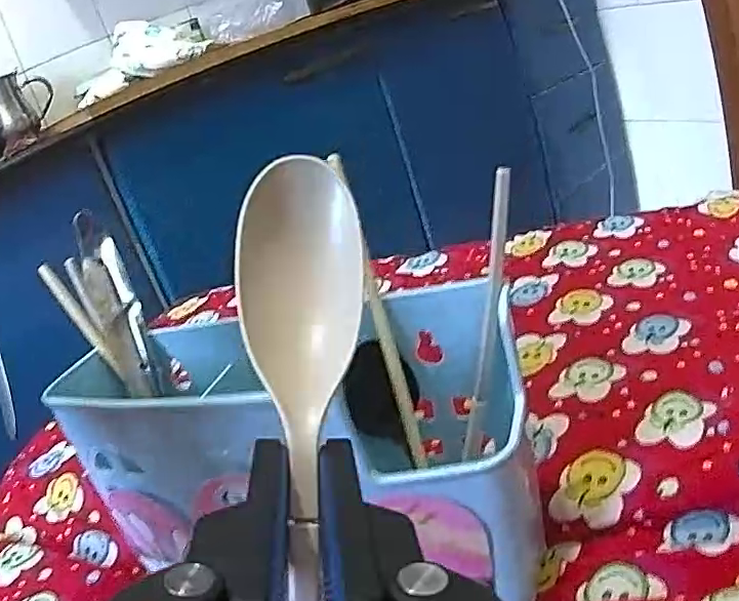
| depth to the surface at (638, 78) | 141 centimetres. |
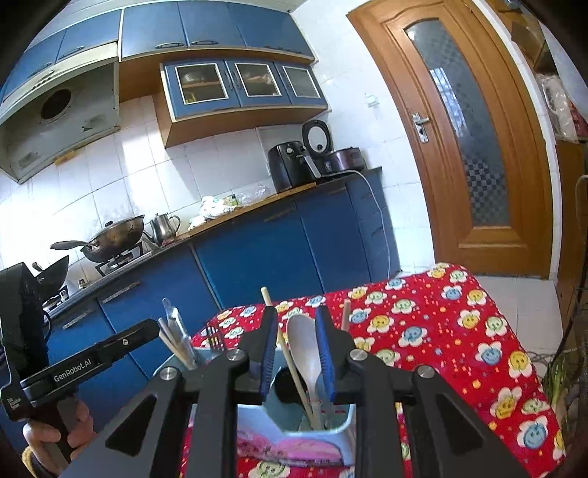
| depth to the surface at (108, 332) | 50 centimetres. |
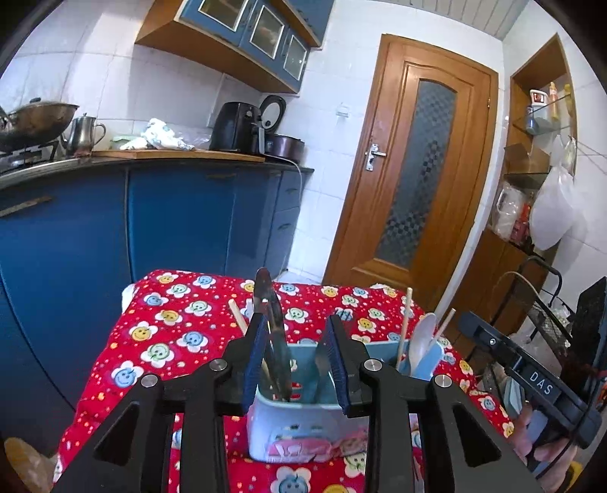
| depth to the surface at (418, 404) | 6 centimetres. |
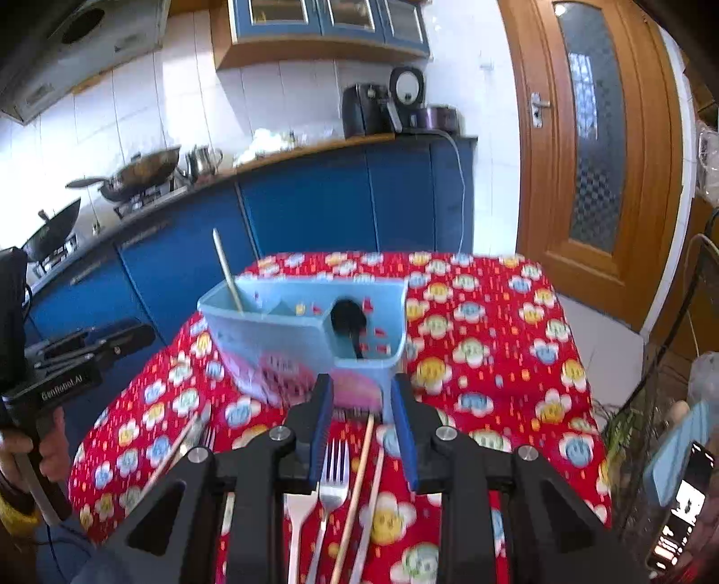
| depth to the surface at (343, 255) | 52 centimetres. |
